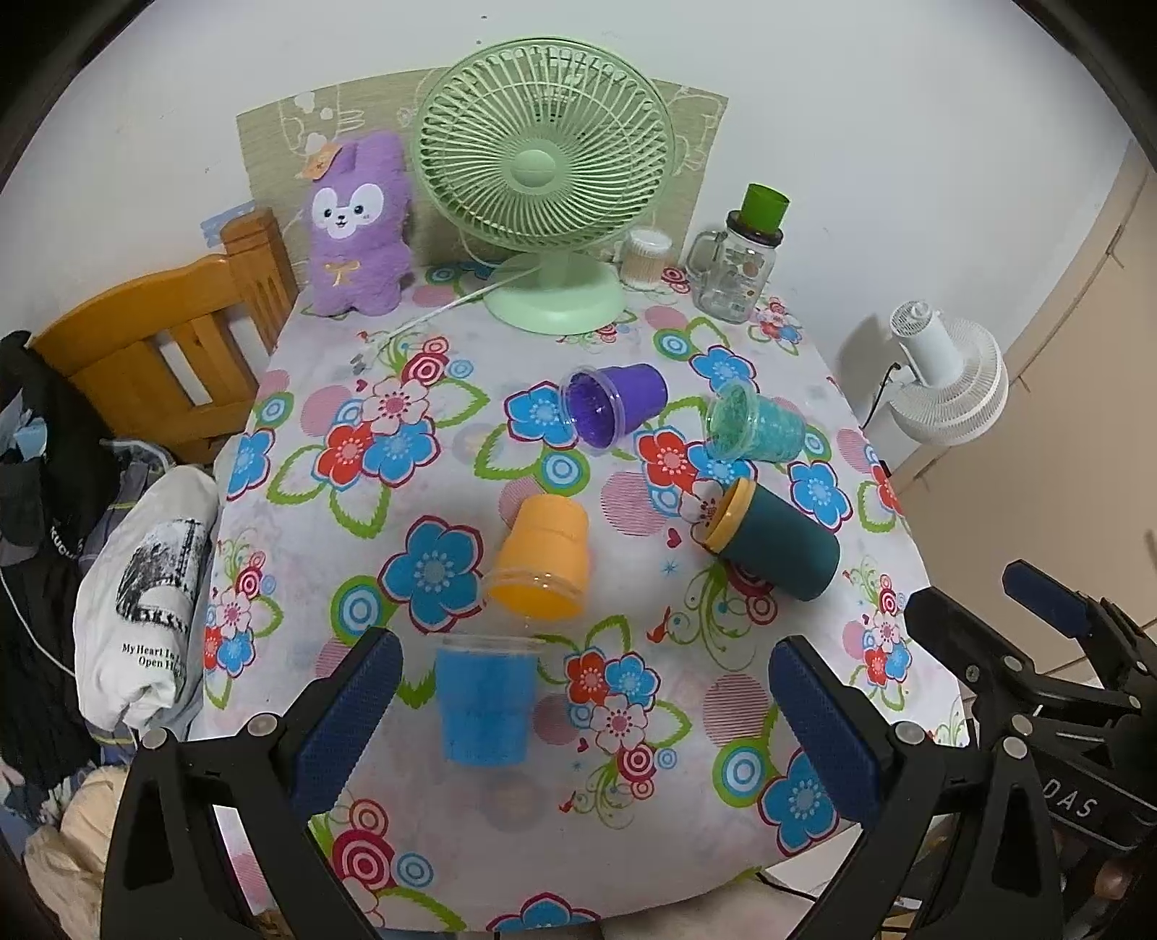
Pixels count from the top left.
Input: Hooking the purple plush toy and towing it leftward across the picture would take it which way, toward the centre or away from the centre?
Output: away from the centre
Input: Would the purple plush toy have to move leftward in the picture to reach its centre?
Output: no
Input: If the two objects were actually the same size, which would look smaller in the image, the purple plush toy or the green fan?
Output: the purple plush toy
